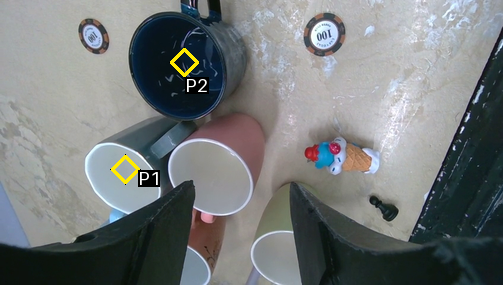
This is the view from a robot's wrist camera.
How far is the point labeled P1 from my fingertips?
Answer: Around 16.5 cm to the point labeled P1.
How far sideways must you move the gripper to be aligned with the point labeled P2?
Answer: Looks like 7.1 cm left.
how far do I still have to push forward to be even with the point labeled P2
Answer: Around 17.8 cm to go.
